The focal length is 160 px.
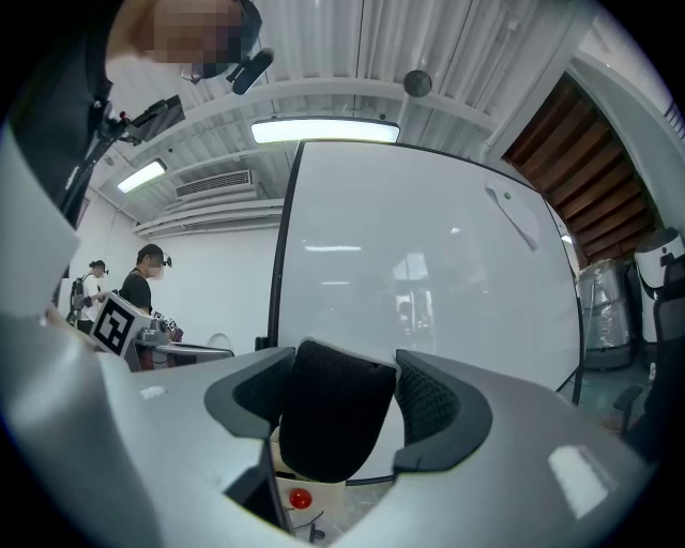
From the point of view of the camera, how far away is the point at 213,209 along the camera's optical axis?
2000 mm

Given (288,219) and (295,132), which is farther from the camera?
(295,132)

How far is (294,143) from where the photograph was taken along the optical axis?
141.6 centimetres

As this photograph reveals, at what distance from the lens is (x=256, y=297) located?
2135 mm

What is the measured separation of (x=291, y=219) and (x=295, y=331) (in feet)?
0.767

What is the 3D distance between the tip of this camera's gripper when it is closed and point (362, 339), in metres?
0.189

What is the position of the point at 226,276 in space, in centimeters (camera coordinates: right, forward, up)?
(-184.5, 221.5, -7.6)

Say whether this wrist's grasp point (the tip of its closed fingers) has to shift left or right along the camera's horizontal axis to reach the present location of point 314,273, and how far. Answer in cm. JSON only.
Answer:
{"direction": "left", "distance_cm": 5.0}

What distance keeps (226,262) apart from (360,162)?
107.44 inches

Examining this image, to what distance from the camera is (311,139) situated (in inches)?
17.47

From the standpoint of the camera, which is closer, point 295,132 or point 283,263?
point 283,263

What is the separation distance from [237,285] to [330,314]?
2.471m

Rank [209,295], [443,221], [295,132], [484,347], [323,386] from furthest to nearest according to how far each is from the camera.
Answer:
1. [209,295]
2. [295,132]
3. [443,221]
4. [484,347]
5. [323,386]

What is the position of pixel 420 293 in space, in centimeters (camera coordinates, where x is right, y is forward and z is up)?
(15.3, 30.7, -4.4)

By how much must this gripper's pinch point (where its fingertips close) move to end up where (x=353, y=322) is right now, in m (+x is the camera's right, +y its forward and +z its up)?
(0.025, 0.179, -0.039)

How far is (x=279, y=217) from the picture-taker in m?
2.481

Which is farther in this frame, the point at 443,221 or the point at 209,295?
the point at 209,295

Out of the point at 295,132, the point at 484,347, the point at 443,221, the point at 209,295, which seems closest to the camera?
the point at 484,347

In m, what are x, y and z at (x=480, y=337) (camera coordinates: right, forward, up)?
(0.304, 0.284, -0.147)

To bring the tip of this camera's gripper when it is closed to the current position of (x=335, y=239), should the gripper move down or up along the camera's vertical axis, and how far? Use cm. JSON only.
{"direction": "up", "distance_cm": 12.1}

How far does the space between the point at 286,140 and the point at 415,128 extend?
4.263ft

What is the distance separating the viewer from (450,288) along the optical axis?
31.3 cm

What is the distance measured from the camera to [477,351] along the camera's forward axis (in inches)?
10.83

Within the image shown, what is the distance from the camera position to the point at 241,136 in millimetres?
1333

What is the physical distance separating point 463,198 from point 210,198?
2985mm

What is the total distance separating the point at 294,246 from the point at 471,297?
0.404 m

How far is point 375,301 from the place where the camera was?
299 mm
